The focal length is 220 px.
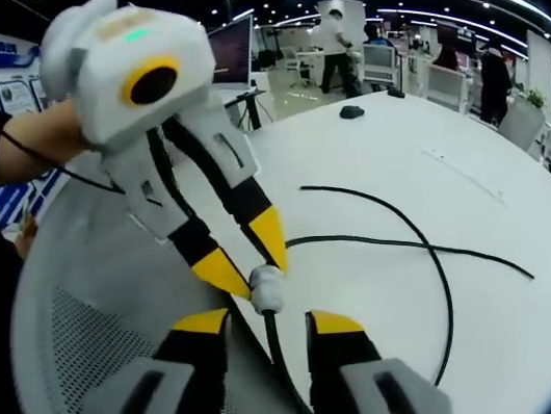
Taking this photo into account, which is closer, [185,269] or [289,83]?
[185,269]

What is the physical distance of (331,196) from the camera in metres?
0.41

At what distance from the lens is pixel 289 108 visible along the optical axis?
3.36m

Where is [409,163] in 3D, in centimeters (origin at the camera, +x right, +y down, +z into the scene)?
(32.0, -10.6, 44.9)

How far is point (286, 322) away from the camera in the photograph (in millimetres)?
248

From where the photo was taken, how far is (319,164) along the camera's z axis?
1.616 ft

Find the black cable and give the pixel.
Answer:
[278, 351]

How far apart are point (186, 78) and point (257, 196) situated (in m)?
0.08

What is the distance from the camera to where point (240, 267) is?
321mm

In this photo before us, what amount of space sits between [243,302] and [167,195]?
0.711 feet

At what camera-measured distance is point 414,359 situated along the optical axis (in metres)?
0.17

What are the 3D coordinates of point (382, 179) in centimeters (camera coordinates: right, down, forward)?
(22.5, -6.0, 42.2)

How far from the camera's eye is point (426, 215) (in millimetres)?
329

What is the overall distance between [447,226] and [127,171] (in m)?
0.44

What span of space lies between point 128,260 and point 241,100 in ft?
1.66

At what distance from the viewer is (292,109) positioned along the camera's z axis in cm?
328.2

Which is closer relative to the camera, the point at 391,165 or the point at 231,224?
the point at 231,224

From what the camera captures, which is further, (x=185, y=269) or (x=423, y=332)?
(x=185, y=269)
